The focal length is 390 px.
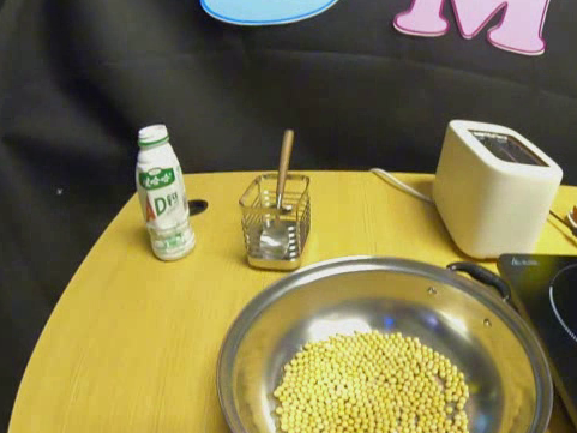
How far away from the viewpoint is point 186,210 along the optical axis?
54.4cm

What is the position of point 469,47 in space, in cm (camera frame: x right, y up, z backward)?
(35.1, 44.6, -71.4)

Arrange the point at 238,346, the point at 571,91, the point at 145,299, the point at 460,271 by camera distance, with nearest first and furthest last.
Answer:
1. the point at 238,346
2. the point at 460,271
3. the point at 145,299
4. the point at 571,91

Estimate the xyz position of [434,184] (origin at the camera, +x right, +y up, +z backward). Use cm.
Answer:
(26.0, 7.2, -65.9)

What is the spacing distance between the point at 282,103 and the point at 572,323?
0.72 metres

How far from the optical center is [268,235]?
1.616 feet

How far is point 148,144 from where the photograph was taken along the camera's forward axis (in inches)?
18.76

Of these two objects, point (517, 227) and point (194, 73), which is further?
point (194, 73)

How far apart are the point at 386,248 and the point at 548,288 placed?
24.7 cm

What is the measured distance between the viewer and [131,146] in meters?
0.82

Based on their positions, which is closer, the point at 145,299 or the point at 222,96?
the point at 145,299

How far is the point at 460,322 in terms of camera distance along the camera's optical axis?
1.119 feet

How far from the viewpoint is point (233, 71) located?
2.506ft

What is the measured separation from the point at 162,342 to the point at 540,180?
0.51 metres

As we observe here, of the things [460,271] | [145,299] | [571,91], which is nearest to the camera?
[460,271]

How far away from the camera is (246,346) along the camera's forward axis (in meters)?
0.33

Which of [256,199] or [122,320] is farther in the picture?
[256,199]

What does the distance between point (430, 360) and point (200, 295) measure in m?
0.29

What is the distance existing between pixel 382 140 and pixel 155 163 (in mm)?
547

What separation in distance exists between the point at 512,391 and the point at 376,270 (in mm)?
192

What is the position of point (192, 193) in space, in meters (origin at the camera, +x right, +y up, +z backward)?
(-0.190, 0.054, -0.738)

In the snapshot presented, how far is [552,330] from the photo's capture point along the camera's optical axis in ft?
0.98

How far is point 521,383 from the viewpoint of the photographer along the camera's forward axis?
25.3 centimetres
